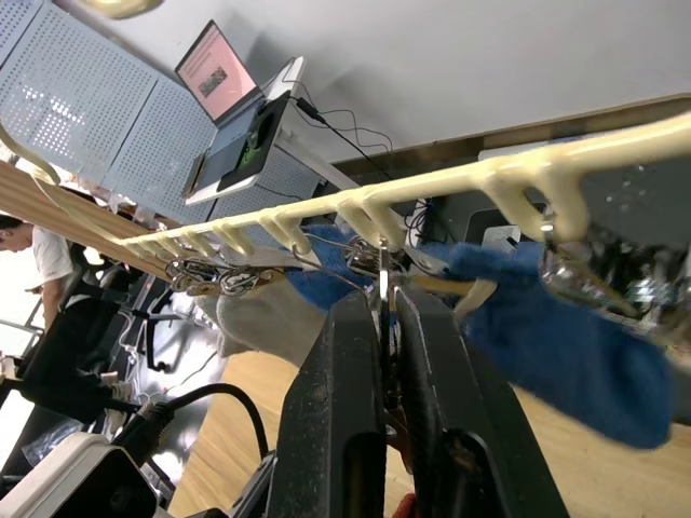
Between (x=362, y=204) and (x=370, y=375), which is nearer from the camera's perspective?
(x=370, y=375)

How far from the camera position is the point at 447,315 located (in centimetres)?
8.0

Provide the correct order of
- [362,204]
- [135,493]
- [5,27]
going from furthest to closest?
[5,27], [135,493], [362,204]

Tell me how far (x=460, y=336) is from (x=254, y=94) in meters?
1.371

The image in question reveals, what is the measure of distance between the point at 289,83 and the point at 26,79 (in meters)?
0.963

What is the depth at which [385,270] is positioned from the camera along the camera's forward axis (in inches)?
3.91

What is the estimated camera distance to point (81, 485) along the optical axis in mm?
162

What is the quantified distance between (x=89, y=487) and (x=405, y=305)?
160 millimetres

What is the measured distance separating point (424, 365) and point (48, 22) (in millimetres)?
1867

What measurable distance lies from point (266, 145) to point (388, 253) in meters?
1.056

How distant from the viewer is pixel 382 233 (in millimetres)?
105

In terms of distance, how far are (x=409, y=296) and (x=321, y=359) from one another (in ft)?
0.085

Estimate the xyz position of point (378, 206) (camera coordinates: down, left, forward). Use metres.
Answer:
(-0.012, -0.007, 0.100)

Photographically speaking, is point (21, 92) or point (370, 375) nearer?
point (370, 375)

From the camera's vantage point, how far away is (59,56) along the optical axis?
4.712 feet

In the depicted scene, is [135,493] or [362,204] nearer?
[362,204]

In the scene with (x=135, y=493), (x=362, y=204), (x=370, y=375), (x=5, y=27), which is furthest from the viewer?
(x=5, y=27)

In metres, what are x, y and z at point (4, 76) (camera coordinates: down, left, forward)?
(-0.593, 1.127, 1.369)

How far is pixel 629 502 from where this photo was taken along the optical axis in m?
0.258

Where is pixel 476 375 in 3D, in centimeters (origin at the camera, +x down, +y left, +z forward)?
(1.9, -2.1, 6.8)

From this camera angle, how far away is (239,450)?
547mm

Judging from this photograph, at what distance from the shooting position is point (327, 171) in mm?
1279

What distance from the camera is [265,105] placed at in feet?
4.011
